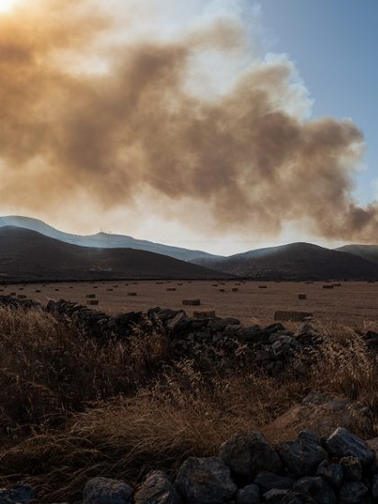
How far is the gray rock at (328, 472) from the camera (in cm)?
486.3
